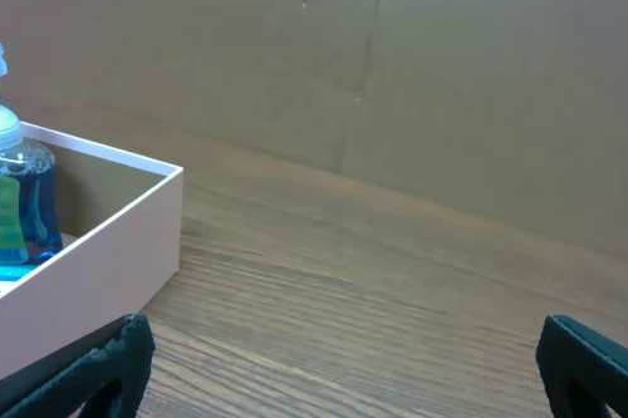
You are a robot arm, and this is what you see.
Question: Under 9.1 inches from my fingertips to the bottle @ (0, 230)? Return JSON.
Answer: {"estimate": false}

